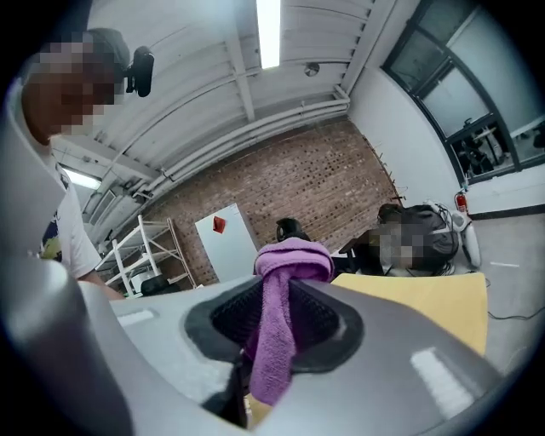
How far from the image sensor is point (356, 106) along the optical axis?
1729 millimetres

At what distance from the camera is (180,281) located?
1.719 meters

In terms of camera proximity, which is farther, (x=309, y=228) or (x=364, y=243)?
(x=309, y=228)

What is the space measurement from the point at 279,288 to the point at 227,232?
4.142 feet

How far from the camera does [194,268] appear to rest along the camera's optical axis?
1.826 metres

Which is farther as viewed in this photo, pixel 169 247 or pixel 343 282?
pixel 169 247

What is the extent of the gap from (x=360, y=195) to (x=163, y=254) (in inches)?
126.22

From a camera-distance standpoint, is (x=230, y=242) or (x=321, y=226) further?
(x=321, y=226)

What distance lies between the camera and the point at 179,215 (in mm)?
1904

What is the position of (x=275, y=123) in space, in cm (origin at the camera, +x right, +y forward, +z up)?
(0.1, 170.2, 140.0)

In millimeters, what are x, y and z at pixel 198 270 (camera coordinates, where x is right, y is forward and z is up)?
(-1246, 1824, -883)

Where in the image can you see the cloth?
[281,315]

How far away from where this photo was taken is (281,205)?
6.203 feet

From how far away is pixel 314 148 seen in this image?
1.957 meters

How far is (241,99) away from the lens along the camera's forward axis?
1.395 metres

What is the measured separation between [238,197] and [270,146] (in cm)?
100.5

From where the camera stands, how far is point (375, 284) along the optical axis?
1.324 ft

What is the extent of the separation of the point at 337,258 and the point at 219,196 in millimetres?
1892
